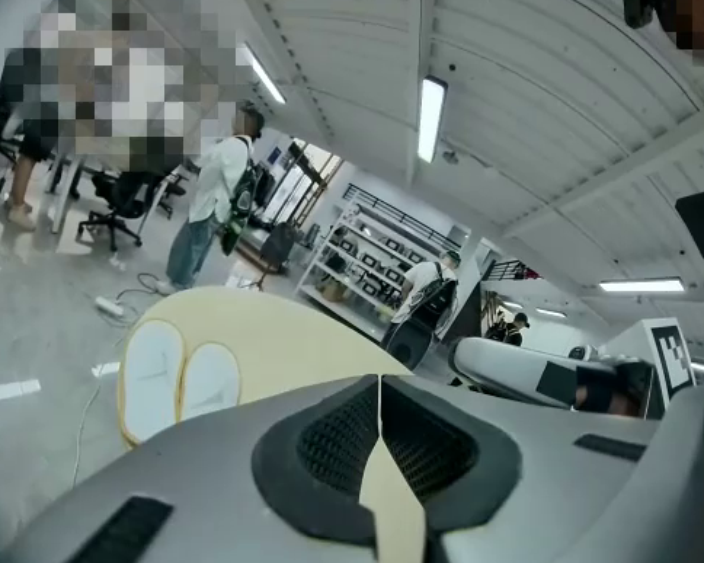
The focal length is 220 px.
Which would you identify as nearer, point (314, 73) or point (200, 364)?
point (200, 364)

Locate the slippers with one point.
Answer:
(154, 374)

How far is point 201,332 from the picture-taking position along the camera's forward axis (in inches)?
18.71

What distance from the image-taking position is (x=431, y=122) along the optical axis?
175.3 cm

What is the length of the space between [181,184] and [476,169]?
4.953 metres

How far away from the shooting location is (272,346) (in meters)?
0.611

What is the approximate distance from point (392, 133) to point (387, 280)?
2.331 meters

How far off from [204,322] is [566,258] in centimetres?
458.6

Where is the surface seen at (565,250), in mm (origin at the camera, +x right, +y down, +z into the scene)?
(3424, -458, 2603)

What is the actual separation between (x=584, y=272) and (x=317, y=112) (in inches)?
221.51

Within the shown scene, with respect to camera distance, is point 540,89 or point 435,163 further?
point 435,163

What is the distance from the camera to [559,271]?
321.6 centimetres

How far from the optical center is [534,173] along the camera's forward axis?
5.963ft

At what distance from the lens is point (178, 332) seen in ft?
1.372

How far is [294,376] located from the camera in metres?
0.547

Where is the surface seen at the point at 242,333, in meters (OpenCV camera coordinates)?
(-0.302, 0.145, 0.579)

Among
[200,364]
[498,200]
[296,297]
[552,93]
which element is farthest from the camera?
[296,297]

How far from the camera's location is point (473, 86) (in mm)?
1368
